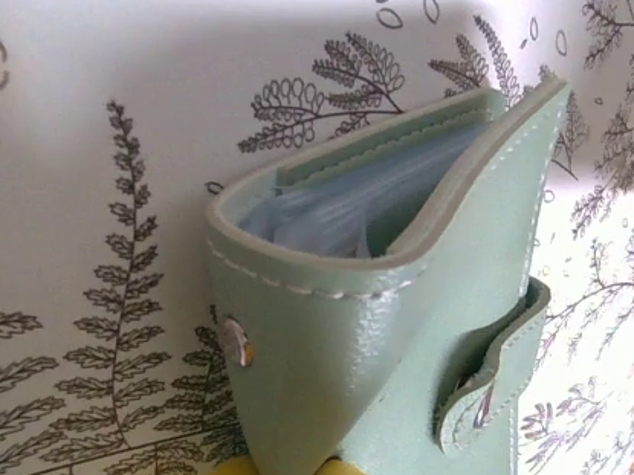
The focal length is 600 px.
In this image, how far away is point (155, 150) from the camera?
7.3 cm

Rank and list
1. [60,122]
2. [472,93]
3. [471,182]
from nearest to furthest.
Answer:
[60,122], [471,182], [472,93]

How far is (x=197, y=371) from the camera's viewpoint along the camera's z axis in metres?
0.09

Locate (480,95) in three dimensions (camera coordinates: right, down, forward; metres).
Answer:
(0.030, -0.026, 0.115)

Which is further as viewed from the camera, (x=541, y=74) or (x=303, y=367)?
(x=541, y=74)

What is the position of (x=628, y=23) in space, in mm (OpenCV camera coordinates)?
(77, -52, 156)

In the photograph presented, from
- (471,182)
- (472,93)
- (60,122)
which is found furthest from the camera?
(472,93)

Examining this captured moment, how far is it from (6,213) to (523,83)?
0.10 meters

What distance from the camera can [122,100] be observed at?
68mm

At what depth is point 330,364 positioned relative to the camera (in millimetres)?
71

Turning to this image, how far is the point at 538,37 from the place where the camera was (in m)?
0.13

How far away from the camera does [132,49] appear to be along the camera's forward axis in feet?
0.22

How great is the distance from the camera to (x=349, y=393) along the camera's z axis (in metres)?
0.07

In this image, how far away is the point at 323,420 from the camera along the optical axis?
2.96 inches

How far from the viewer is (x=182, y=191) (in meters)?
0.08

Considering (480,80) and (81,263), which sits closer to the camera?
(81,263)

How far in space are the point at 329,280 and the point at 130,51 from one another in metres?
0.03

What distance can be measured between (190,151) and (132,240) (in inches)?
0.54

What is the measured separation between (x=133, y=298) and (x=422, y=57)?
0.206 feet

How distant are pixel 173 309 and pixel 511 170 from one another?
5.6 centimetres

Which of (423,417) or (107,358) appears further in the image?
(423,417)

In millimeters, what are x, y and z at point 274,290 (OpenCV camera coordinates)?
(-5, 6, 67)
